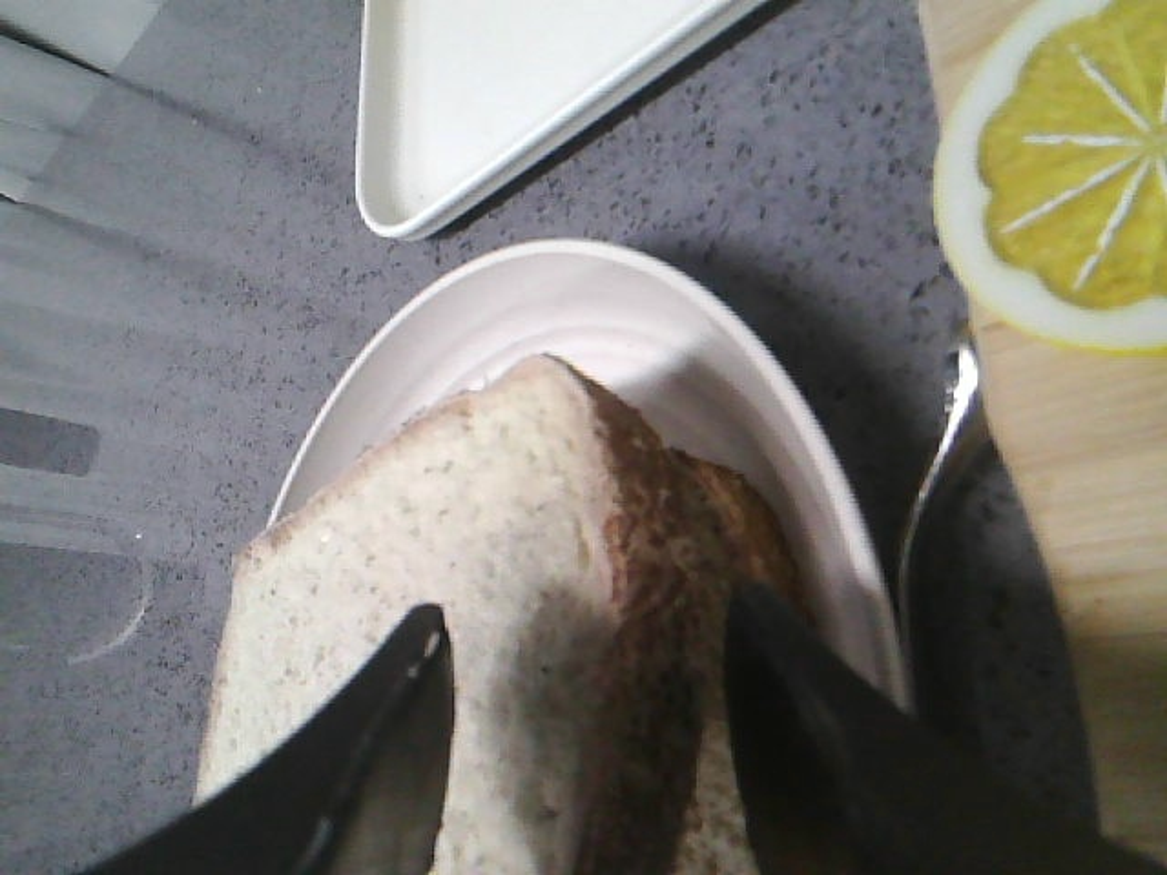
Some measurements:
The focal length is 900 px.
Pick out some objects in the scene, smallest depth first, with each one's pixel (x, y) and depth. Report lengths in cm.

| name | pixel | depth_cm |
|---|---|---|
| wooden cutting board | [1082, 436] | 11.8 |
| yellow lemon slice | [1051, 185] | 12.6 |
| metal spoon | [967, 432] | 13.4 |
| white plate | [635, 323] | 18.3 |
| white tray | [458, 99] | 28.6 |

